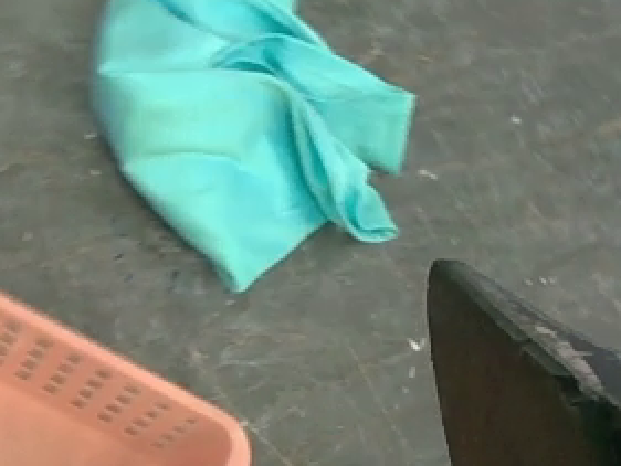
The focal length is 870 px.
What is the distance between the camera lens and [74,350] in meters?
0.36

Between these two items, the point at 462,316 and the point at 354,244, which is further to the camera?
the point at 354,244

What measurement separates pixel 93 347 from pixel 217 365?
4.88 inches

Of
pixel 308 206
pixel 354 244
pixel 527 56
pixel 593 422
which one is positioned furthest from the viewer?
pixel 527 56

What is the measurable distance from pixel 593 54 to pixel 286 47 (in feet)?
1.13

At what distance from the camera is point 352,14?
0.64 metres

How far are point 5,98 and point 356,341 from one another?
254 millimetres

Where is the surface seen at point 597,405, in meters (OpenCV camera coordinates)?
(0.028, 0.017, 0.091)

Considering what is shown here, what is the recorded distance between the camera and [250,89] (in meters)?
0.48

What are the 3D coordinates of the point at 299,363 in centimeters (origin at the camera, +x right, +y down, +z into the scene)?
(-0.7, 7.4, 50.5)

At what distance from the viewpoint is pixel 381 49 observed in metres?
0.64

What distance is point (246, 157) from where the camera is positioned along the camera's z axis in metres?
0.50

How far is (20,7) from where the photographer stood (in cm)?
51.6

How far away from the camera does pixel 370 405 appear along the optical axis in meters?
0.52

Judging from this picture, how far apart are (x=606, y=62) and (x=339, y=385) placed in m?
0.41

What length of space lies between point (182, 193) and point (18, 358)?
13.1 centimetres

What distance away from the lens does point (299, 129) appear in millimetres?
500

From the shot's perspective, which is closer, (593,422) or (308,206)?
(593,422)

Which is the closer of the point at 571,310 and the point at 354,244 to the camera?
the point at 354,244

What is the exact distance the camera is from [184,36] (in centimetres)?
49.3

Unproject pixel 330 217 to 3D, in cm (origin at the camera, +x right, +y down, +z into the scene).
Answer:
(1.1, -1.0, 52.4)

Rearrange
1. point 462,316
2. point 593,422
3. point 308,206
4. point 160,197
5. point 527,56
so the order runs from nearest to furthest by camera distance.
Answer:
point 593,422 → point 462,316 → point 160,197 → point 308,206 → point 527,56

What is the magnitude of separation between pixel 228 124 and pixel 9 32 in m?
0.15
